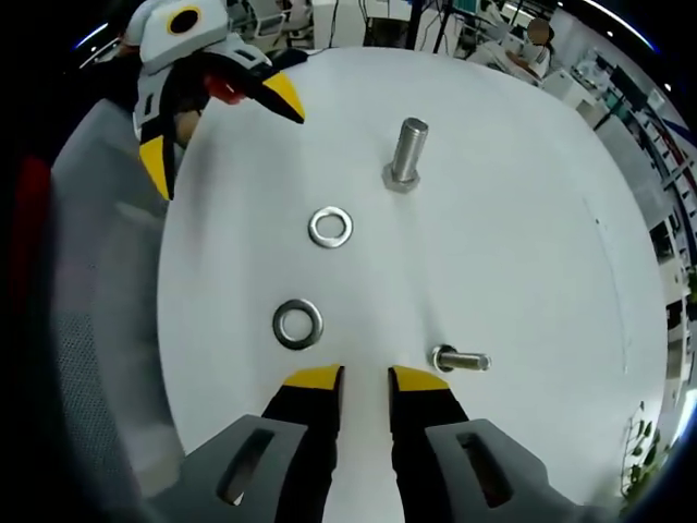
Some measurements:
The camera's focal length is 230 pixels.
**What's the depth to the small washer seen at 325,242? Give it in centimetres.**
17.3 centimetres.

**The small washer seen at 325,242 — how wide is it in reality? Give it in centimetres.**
3.4 centimetres.

